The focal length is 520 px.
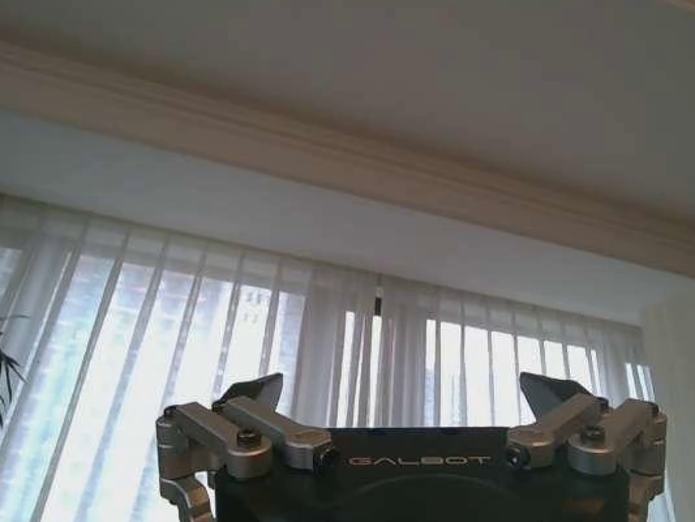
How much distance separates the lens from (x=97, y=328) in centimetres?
239.6

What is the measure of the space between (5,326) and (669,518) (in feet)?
11.625

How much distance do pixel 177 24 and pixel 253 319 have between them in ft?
4.641

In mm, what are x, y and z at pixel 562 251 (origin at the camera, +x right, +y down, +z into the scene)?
(958, -44, 2235)

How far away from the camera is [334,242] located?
7.971 ft

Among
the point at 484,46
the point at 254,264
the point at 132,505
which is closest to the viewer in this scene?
the point at 484,46

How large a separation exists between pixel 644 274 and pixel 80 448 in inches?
103.39

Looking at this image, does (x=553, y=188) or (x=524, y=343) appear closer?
(x=553, y=188)

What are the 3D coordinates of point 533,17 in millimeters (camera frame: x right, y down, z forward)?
(547, -714, 1475)

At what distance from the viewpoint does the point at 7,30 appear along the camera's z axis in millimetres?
1766

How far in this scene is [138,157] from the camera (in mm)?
1941

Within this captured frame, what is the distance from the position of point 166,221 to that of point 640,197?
2.159 meters

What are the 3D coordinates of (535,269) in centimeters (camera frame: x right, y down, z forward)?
(91.3, 4.0, 244.7)

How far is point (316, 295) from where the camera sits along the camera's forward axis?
9.062 ft

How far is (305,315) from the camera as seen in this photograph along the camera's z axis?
2704 millimetres

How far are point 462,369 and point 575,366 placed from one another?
2.542 feet

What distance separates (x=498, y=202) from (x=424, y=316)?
3.165 feet

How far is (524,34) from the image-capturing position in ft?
5.020

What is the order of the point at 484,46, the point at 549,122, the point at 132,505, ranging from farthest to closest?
the point at 132,505, the point at 549,122, the point at 484,46

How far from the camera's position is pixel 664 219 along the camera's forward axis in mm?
2353

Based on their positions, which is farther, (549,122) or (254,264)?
(254,264)

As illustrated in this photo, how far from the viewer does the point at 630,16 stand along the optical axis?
4.676ft

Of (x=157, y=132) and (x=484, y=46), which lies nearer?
(x=484, y=46)
